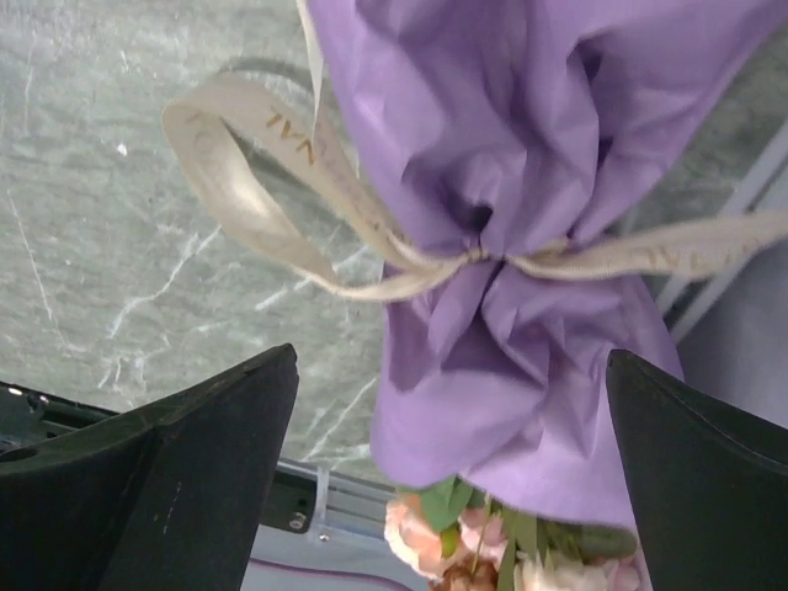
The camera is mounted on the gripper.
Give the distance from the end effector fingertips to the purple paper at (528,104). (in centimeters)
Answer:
7.4
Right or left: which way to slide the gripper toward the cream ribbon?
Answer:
right
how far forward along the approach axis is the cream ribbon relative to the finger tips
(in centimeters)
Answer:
4.1
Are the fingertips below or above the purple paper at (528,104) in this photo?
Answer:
below
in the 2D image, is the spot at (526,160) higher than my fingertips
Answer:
yes
